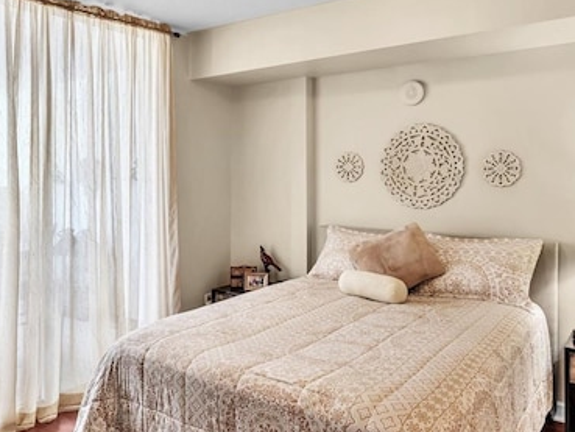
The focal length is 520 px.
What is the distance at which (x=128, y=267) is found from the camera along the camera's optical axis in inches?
141

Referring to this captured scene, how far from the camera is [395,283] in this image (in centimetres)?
305

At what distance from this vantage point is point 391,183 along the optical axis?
3.85 metres

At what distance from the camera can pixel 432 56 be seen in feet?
11.6

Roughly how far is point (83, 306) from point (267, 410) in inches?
76.5

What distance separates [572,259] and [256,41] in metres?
2.49

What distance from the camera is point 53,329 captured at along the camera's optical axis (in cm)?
311

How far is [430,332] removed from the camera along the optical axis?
8.06ft

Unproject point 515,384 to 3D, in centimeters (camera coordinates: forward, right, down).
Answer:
(236, 96, 71)

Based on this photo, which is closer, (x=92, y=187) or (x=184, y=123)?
(x=92, y=187)

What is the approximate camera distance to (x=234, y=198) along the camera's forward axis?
456cm

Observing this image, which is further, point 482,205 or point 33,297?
point 482,205

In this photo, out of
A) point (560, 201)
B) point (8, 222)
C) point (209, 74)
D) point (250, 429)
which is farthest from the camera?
point (209, 74)

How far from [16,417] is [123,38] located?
8.16 feet

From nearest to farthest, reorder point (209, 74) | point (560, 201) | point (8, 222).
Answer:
point (8, 222), point (560, 201), point (209, 74)

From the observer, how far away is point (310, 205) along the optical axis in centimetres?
419

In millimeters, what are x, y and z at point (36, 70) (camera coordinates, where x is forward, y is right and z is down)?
(2931, -1491, -861)

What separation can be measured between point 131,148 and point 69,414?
1770 mm

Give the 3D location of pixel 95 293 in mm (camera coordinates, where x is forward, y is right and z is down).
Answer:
(3345, -1266, 510)

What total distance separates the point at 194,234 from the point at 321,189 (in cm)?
110

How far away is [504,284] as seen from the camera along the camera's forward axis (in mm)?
3106

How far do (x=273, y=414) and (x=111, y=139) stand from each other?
90.5 inches

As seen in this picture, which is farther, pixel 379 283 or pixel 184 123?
pixel 184 123
